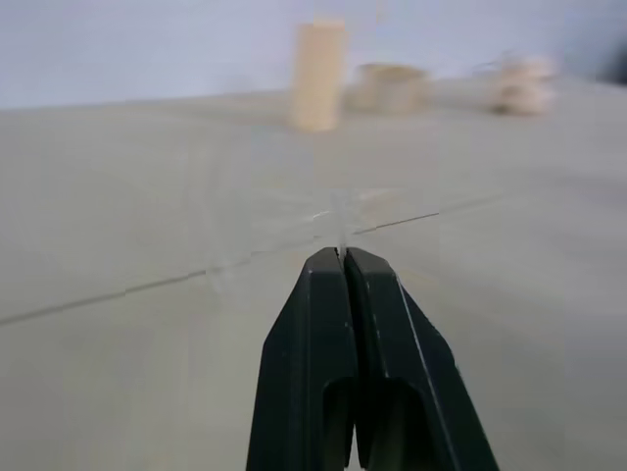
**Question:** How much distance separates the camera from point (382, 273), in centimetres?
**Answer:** 7.5 centimetres

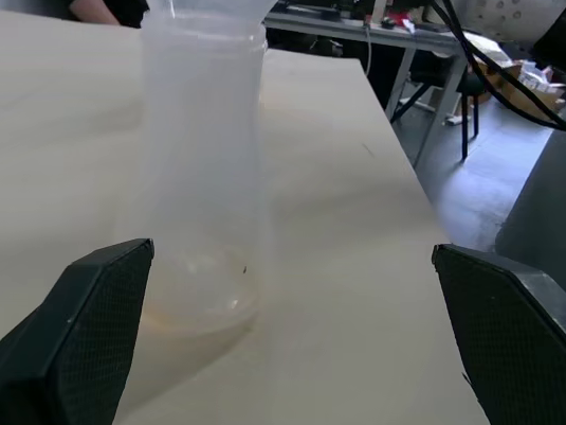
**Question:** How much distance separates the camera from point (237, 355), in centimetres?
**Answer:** 19.2 centimetres

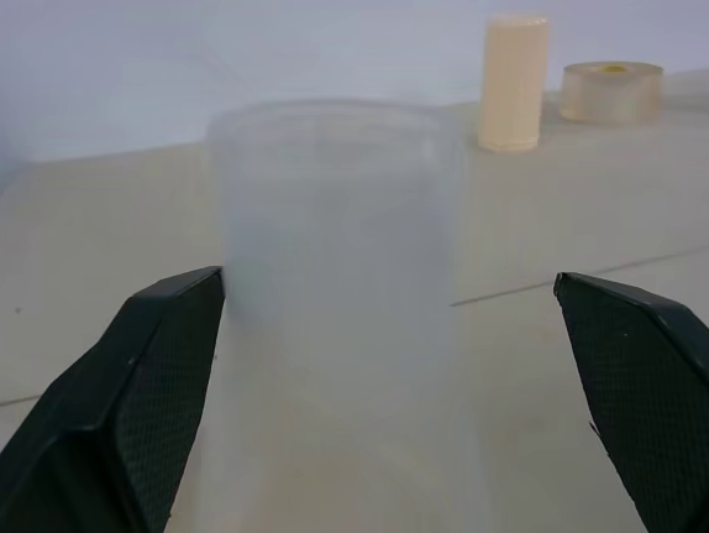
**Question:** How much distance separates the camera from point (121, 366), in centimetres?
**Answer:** 6.2 centimetres

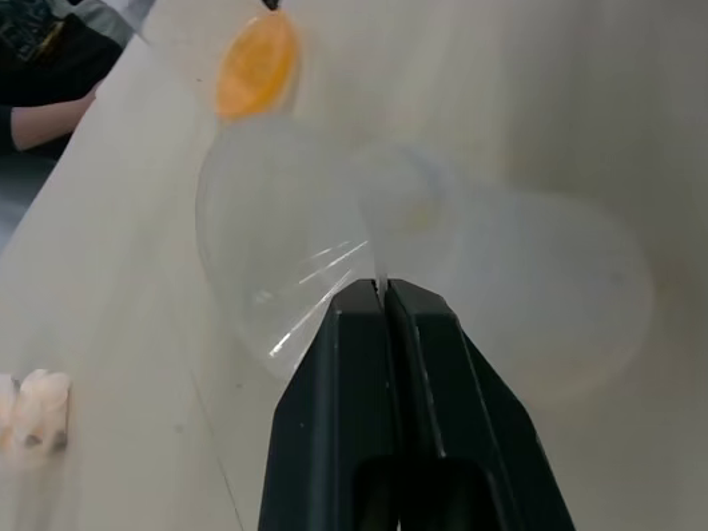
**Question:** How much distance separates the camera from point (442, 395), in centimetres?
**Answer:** 6.2 centimetres

